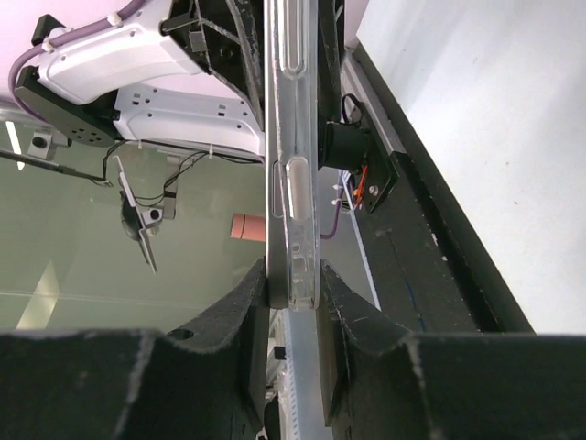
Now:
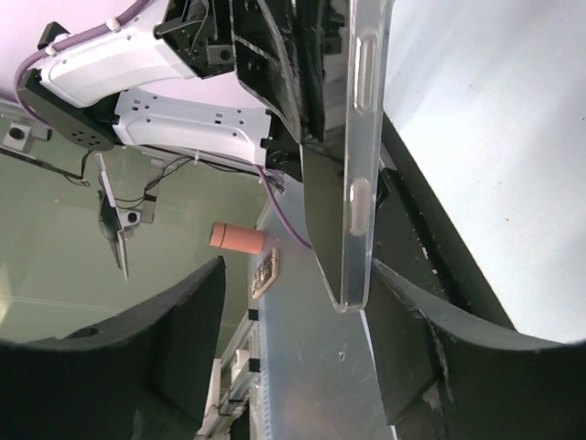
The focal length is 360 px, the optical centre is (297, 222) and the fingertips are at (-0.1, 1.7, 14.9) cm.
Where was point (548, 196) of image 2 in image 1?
[558, 176]
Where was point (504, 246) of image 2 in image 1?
[513, 230]
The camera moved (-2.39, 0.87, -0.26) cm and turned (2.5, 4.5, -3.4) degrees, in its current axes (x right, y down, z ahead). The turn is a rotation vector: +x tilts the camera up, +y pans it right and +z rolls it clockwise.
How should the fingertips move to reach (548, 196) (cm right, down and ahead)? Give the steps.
Match in image 1: (558, 176)
Lens distortion: small
With the camera's turn undone = (558, 176) rotated by (-2.5, -4.5, 3.4) degrees = (518, 208)
Disparity in x = 518 - 548 = -30 px
Pixels from centre = 518 - 297 = 221 px
Depth = (focal length · move right - pixels from centre · move ahead) / disparity = (360 · (-2.39) - 221 · (-0.26)) / (-30) = (-860.4 - (-57.46)) / (-30) = -802.94 / (-30) = 26.8 cm
Right of the camera ≈ 19.1 cm
Down from the camera ≈ -1.9 cm
From the fingertips = (right, down, depth) - fingertips = (19.1, -1.9, 26.8) - (-0.1, 1.7, 14.9) = (19.2, -3.6, 11.9) cm
Between the fingers? no
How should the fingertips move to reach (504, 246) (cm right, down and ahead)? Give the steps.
Match in image 1: (513, 230)
Lens distortion: small
With the camera's turn undone = (513, 230) rotated by (-2.5, -4.5, 3.4) degrees = (475, 257)
Disparity in x = 475 - 504 = -29 px
Pixels from centre = 475 - 297 = 178 px
Depth = (focal length · move right - pixels from centre · move ahead) / disparity = (360 · (-2.39) - 178 · (-0.26)) / (-29) = (-860.4 - (-46.28)) / (-29) = -814.12 / (-29) = 28.1 cm
Right of the camera ≈ 16.4 cm
Down from the camera ≈ 1.9 cm
From the fingertips = (right, down, depth) - fingertips = (16.4, 1.9, 28.1) - (-0.1, 1.7, 14.9) = (16.5, 0.2, 13.2) cm
Between the fingers? no
